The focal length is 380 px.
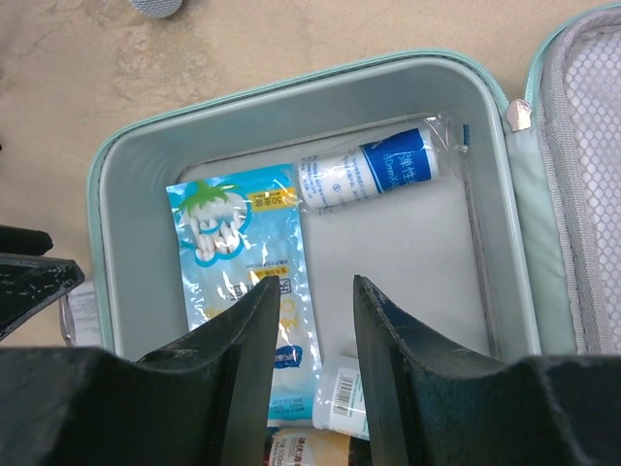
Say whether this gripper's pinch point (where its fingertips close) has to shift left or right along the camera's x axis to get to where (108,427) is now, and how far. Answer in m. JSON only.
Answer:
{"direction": "left", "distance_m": 0.019}

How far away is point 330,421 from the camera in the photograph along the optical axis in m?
0.216

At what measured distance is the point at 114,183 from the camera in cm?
22.4

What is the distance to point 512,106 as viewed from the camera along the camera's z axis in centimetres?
16.4

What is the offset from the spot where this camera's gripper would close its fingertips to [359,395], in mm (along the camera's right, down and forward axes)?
(24, 69, 63)

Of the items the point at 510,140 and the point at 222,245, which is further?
the point at 222,245

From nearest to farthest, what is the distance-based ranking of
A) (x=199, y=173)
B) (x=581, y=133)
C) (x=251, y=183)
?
(x=581, y=133) → (x=251, y=183) → (x=199, y=173)

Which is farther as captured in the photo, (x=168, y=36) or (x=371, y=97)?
(x=168, y=36)

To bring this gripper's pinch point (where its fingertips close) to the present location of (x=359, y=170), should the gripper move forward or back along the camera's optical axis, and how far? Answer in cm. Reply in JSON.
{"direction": "forward", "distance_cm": 7.7}

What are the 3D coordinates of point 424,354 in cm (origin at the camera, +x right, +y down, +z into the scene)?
(2.1, 2.3, 7.4)

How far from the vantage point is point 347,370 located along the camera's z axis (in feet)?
0.728

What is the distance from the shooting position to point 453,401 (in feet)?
0.157

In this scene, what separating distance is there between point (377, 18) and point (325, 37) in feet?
0.127

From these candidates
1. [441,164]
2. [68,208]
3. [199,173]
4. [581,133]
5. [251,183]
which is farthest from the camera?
[68,208]

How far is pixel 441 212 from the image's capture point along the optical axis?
9.63 inches

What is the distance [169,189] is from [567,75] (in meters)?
0.243

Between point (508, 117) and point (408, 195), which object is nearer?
point (508, 117)

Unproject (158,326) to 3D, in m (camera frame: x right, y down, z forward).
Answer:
(-0.103, 0.057, 0.245)

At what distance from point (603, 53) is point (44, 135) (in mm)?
401

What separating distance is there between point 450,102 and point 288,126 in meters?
0.096

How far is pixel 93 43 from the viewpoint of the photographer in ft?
1.057

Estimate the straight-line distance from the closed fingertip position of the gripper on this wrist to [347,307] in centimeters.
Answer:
11.9

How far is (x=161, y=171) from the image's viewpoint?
260 mm

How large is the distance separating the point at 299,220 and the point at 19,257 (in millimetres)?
151

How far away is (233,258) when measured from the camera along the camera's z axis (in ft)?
0.846

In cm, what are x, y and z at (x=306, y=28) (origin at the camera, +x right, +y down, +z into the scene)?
(-0.9, -15.4, 27.8)

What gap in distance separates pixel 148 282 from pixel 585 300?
0.236 metres
